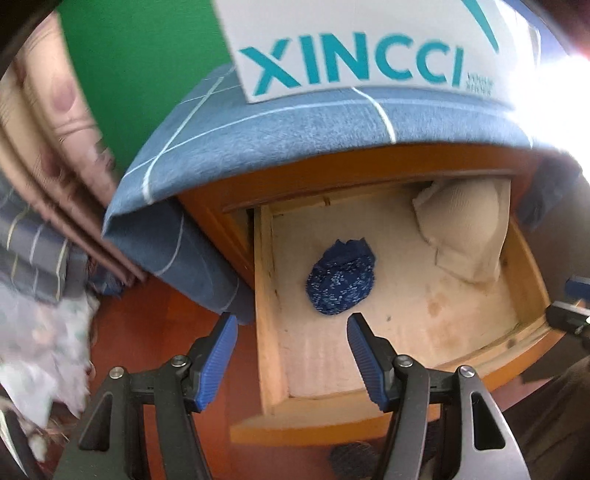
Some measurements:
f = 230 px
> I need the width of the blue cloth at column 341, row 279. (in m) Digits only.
0.094
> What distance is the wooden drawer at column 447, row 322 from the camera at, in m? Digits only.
0.231
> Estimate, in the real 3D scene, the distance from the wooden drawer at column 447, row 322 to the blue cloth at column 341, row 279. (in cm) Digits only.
15.7
